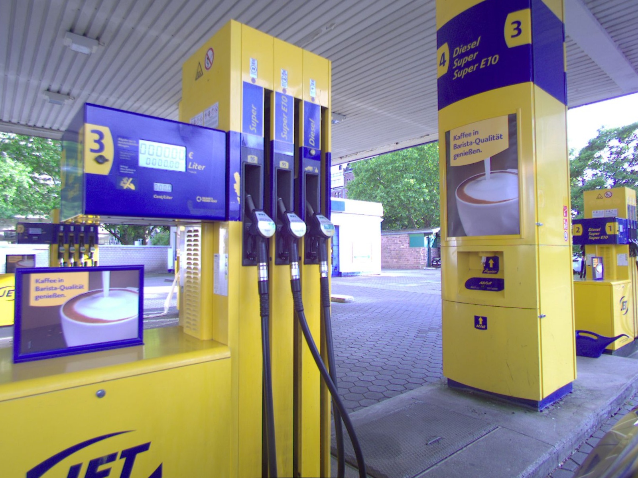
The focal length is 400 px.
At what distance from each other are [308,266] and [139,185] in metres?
9.64

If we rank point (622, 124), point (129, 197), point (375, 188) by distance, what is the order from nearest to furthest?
1. point (129, 197)
2. point (622, 124)
3. point (375, 188)

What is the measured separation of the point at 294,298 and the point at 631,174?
71.8ft

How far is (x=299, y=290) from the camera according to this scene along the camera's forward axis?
1054 cm

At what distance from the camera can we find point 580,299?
17.8ft

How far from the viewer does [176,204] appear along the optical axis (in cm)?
149

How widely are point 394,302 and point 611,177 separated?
746 inches

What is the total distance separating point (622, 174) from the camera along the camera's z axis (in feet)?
73.9

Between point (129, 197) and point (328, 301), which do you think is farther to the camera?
point (328, 301)

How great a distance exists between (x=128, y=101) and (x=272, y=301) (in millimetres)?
9015

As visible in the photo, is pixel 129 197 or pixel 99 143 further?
pixel 129 197

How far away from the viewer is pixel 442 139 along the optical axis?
394 centimetres

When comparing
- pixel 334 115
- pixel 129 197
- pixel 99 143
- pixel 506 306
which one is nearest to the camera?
pixel 99 143

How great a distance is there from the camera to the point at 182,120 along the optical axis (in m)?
1.29

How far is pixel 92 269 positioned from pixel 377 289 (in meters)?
10.6

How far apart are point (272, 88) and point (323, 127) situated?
34 centimetres

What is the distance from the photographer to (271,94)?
1464 millimetres

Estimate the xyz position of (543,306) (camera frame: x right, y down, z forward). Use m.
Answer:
(6.34, 1.83, 11.46)

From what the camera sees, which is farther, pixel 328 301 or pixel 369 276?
pixel 369 276

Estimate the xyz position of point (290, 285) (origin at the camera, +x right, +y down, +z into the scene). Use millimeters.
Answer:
(-755, 1167, 10384)

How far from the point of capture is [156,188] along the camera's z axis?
48.4 inches

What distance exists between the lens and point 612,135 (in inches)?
899

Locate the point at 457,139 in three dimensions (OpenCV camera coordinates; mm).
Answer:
(1284, -895, 3736)
